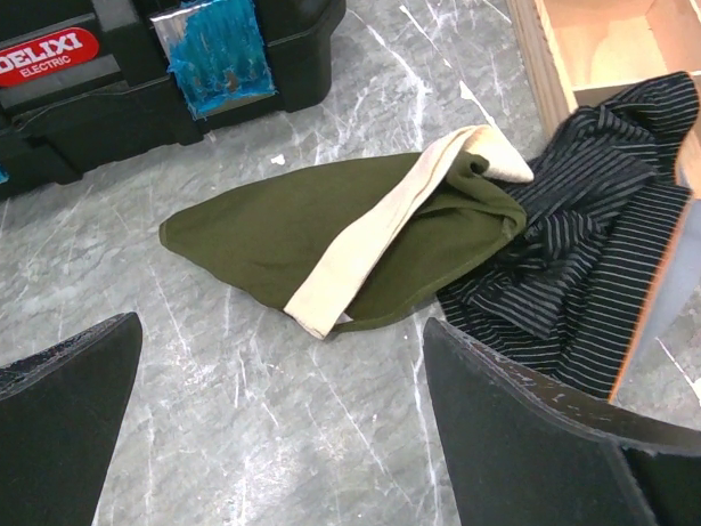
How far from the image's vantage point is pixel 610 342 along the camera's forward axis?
310mm

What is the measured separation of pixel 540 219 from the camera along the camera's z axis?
1.119 ft

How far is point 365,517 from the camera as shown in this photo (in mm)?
325

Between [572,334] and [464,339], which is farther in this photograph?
[572,334]

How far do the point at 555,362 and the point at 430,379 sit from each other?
208 millimetres

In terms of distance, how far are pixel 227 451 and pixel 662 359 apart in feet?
1.018

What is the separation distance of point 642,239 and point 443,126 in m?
0.190

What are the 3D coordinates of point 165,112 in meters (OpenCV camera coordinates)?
(-0.144, -0.117, 0.370)

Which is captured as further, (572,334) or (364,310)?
(364,310)

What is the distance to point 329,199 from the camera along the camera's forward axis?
1.297ft

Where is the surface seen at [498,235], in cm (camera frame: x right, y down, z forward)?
(10.0, -1.9, 34.7)

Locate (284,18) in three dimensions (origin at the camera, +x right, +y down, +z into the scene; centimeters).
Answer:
(-4.5, -16.5, 33.1)

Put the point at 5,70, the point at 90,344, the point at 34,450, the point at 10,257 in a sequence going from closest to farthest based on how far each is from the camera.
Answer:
the point at 34,450 < the point at 90,344 < the point at 5,70 < the point at 10,257

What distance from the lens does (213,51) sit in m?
0.329

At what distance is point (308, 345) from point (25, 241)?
0.275m

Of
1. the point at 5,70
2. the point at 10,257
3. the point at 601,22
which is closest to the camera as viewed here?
the point at 5,70

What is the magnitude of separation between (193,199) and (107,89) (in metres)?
0.117

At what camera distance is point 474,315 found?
350 mm

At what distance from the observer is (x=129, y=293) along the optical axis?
39.1 cm

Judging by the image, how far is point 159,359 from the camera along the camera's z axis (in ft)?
1.211

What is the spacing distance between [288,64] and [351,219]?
0.127 meters

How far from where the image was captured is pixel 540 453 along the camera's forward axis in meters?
0.079

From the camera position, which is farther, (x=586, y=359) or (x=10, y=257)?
(x=10, y=257)
